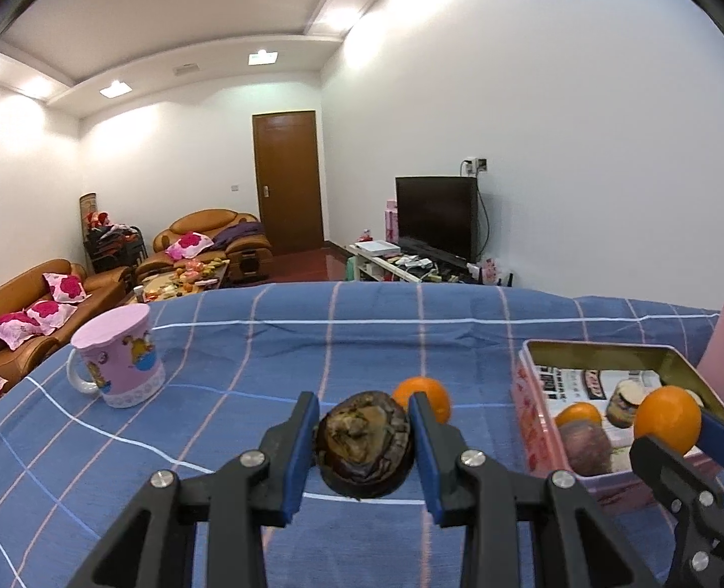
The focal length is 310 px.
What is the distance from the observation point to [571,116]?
34.73 inches

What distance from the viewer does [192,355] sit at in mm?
315

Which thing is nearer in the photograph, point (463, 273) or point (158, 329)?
point (158, 329)

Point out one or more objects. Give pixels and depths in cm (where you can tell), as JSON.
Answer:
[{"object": "dull reddish-brown fruit", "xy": [584, 446], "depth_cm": 12.3}, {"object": "blue checked cloth", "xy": [270, 342], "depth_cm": 30.7}, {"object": "large orange", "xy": [668, 418]}, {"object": "small orange", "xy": [438, 398]}, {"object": "small jar", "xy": [625, 403]}, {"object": "pink mug", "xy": [120, 357], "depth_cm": 22.2}]

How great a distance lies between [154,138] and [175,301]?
4.262m

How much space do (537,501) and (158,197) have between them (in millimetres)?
4488

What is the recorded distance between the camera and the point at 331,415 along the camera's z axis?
10.1cm

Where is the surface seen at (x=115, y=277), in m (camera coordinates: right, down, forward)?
(-2.535, -0.246, 2.436)

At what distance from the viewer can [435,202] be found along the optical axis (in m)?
1.676

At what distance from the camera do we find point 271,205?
4017 mm

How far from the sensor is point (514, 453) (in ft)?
0.583

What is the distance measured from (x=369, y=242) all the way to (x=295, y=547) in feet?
7.343

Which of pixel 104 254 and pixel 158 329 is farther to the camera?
pixel 104 254

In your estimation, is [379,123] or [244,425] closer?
[244,425]

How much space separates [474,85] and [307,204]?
3210 mm

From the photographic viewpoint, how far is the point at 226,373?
11.23 inches

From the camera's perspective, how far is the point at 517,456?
17.5cm

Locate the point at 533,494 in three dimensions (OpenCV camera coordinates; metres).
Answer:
(0.046, 0.051, 0.059)
